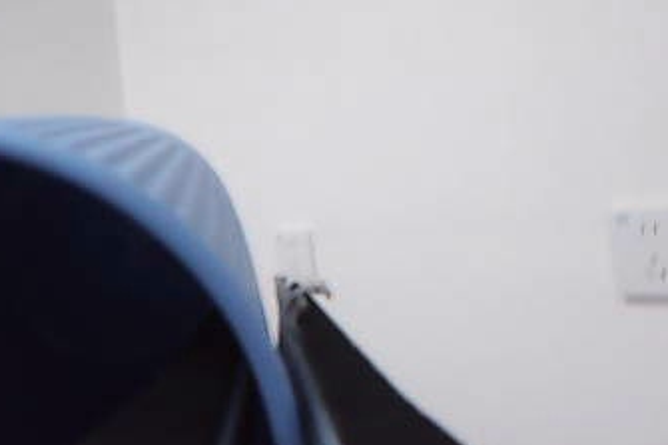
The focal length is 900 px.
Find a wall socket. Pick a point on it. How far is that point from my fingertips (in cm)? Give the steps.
Where the fingertips would meet: pixel (284, 352), depth ≈ 12.3 cm
Wall socket: pixel (657, 254), depth ≈ 87.8 cm
Ahead = object depth − fingertip depth = 87.8 − 12.3 = 75.5 cm
Right of the fingertips ≈ 36.8 cm
Down from the fingertips ≈ 8.5 cm
Straight-line distance = √(ahead² + right² + down²) = √(75.5² + 36.8² + 8.5²) = 84.4 cm
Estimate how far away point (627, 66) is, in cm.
89.5
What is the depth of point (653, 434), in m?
0.89
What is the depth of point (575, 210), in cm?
94.2
